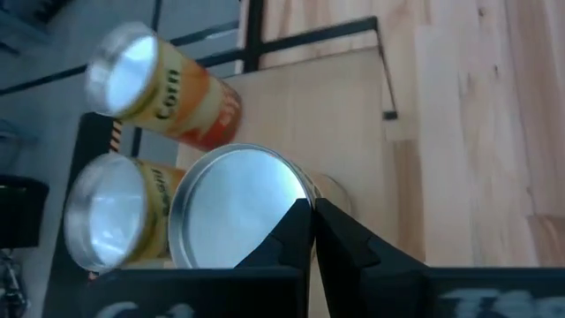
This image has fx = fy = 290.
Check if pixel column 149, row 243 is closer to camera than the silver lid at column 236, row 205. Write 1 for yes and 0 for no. 0
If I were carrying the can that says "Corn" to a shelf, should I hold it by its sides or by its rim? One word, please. Sides
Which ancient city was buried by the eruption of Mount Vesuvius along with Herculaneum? Pompeii was buried along with Herculaneum when Vesuvius erupted in AD 79.
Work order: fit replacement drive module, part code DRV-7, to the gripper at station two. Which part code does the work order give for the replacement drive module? The part code for the replacement drive module is DRV-7.
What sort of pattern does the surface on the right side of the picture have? Light wood grain in long strips
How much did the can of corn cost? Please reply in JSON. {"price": null, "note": "can't tell from the photo"}
